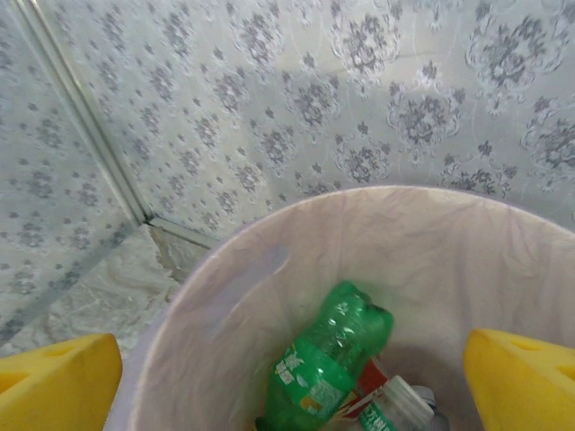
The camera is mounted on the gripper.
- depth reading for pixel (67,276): 66.1cm.
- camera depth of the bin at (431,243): 27.1cm.
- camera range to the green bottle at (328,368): 27.0cm.
